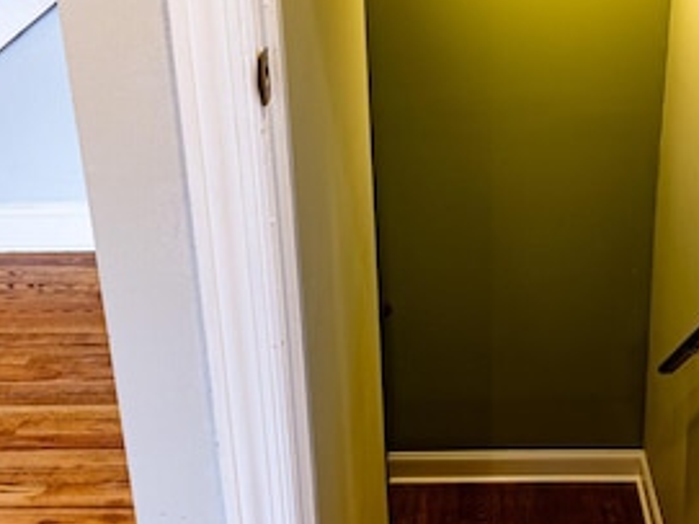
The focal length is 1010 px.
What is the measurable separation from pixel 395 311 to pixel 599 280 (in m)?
0.80

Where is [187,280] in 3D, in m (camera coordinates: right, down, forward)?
(-0.18, 0.02, 1.19)

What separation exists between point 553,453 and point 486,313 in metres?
0.66

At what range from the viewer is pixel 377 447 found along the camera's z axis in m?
2.79

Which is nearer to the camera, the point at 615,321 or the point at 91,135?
the point at 91,135

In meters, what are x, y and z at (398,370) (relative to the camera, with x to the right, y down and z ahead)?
(0.20, 0.43, 4.02)

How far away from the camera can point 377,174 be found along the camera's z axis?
3.73 m

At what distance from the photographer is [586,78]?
3500 millimetres

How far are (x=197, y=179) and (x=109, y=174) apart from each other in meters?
0.10

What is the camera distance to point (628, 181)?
364 cm

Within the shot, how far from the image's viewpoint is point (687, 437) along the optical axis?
3075 mm

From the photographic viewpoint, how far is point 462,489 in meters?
4.05

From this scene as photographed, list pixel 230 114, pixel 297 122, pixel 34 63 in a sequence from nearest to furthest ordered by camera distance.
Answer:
1. pixel 230 114
2. pixel 297 122
3. pixel 34 63

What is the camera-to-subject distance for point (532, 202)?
12.2 feet

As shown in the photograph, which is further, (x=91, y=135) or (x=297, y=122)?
(x=297, y=122)

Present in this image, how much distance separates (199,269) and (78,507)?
101 centimetres

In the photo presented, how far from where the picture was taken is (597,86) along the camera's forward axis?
11.5 ft

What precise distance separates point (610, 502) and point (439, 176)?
1.45 metres

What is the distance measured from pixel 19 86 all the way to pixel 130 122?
205 centimetres

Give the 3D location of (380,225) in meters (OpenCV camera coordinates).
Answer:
(0.12, -0.14, 3.80)

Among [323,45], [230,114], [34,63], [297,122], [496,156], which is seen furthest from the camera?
[496,156]

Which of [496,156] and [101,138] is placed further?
[496,156]

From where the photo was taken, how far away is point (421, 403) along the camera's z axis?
407 centimetres
